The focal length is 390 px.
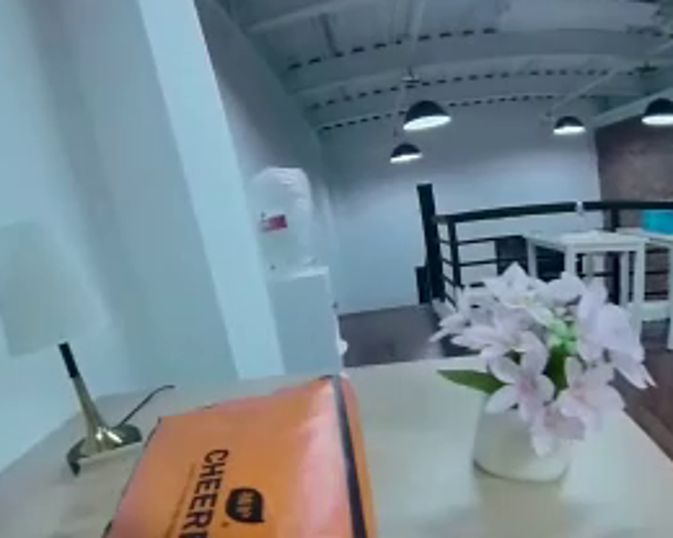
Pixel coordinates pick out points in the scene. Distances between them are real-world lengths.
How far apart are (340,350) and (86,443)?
4.530 ft

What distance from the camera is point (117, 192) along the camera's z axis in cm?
105.5

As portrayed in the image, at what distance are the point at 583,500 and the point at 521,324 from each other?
179 millimetres

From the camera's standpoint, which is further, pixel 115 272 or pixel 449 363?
pixel 115 272

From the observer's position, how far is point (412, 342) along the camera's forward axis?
3.366 metres

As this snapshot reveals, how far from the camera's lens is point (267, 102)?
399.2 cm

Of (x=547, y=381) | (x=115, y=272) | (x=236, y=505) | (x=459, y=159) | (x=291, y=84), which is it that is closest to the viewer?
(x=236, y=505)

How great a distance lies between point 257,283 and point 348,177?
14.328 ft

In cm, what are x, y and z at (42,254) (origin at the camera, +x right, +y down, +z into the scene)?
(-37.5, -4.4, 43.8)

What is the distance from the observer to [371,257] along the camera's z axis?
552.4 cm

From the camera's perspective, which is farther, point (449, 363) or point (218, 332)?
point (218, 332)

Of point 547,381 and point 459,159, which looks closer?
point 547,381

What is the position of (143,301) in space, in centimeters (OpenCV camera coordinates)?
(-56.4, 7.1, 108.0)

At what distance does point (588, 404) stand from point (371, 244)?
17.231 ft

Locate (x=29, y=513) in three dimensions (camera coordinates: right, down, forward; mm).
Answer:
(-417, 309, 352)

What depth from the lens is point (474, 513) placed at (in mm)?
317

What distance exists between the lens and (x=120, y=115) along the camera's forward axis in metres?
1.033

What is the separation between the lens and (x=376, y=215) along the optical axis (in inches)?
218.00

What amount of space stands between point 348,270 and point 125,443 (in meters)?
5.084

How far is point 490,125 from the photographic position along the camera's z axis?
5259mm

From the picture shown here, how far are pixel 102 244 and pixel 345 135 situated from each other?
16.416ft

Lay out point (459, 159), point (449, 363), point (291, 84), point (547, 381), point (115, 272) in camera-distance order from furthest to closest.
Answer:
point (459, 159) → point (291, 84) → point (115, 272) → point (449, 363) → point (547, 381)

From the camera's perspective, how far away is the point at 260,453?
0.097 m
